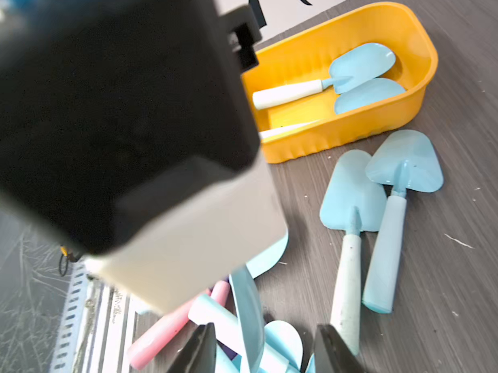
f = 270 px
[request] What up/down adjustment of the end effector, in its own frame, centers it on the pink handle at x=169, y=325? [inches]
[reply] Go 6.9 inches down.
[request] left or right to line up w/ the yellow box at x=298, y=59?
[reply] Right, no doubt.
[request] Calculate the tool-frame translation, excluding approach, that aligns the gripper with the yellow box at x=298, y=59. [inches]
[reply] Move 1.5 inches to the right and 2.3 inches up.
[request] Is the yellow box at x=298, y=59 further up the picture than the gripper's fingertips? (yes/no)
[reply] Yes.
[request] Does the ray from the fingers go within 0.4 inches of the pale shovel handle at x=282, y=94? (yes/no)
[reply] No
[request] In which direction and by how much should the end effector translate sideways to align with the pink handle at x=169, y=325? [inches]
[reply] I'd say 4.4 inches to the left.
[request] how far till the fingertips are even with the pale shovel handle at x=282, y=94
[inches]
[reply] 13.5 inches.
